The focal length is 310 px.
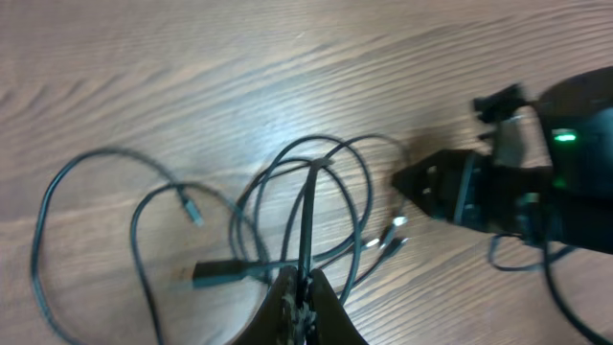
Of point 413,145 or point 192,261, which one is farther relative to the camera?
point 413,145

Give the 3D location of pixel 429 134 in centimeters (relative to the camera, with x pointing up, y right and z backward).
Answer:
(4.9, 15.4, -39.2)

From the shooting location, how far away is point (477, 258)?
0.400 meters

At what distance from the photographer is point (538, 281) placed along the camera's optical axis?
1.377ft

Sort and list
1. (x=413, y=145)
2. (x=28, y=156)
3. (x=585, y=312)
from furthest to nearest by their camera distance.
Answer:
(x=585, y=312)
(x=413, y=145)
(x=28, y=156)

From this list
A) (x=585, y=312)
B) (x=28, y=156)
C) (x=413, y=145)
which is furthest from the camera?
(x=585, y=312)

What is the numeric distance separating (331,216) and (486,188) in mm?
160

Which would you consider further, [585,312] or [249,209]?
[585,312]

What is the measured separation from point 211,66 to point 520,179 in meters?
0.313

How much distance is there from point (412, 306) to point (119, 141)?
0.378 m

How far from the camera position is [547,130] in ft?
0.634

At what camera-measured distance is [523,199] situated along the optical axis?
9.42 inches

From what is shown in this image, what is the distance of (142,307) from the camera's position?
1.020ft

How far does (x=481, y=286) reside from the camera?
1.311 feet

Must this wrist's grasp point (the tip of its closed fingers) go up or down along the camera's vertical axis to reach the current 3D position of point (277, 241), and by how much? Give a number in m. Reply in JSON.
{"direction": "down", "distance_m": 0.042}

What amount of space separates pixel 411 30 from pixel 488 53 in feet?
0.381

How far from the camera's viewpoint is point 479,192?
268 millimetres

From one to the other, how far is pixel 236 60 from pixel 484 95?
32.3 centimetres

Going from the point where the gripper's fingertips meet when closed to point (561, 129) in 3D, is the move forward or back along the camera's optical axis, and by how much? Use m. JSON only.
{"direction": "forward", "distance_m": 0.090}

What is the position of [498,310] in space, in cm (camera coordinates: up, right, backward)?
(-18.0, 25.0, -40.4)

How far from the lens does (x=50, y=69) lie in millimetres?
302

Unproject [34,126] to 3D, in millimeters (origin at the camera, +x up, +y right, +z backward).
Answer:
(45, -264, -297)

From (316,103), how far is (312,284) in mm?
300

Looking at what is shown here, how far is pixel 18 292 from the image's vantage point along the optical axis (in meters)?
0.289

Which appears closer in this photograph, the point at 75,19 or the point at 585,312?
the point at 75,19

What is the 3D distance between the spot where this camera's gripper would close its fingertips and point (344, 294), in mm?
284

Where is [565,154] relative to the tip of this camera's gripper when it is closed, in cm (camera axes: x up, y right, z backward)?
(4.5, 16.2, -9.6)
